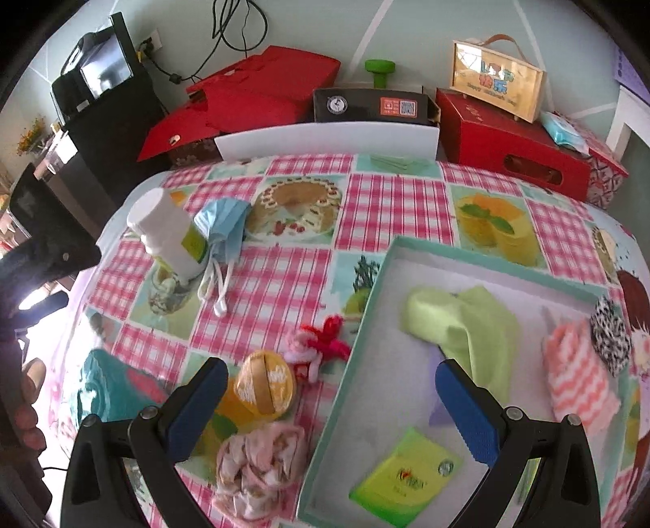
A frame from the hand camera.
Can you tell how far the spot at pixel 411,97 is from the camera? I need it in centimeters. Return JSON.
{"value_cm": 28.6}
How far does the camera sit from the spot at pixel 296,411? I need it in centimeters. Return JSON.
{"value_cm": 17.2}
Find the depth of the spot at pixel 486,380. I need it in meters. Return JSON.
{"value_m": 0.120}
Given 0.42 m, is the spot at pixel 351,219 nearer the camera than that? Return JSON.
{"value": true}
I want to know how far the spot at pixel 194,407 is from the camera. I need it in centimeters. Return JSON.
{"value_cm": 7.2}
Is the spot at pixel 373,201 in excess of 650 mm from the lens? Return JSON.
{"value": false}
